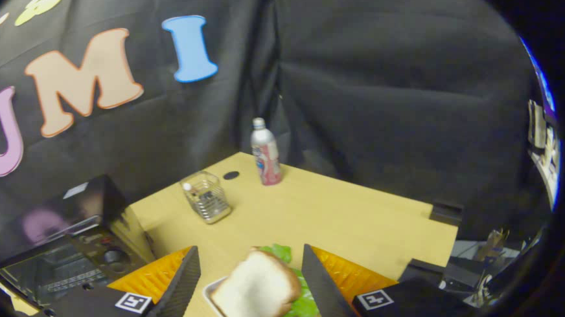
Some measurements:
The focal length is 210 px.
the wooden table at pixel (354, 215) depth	16.3 in.
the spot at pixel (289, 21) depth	30.4 in.
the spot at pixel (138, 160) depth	23.2 in.
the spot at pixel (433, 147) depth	24.6 in.
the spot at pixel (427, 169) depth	26.4 in.
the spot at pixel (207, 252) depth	13.4 in.
